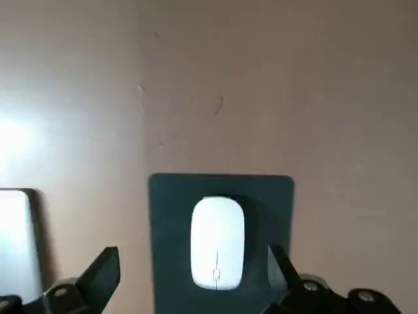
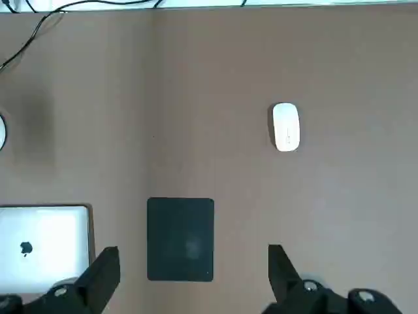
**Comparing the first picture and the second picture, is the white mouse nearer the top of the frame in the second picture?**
yes

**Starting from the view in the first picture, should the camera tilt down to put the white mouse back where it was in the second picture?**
yes

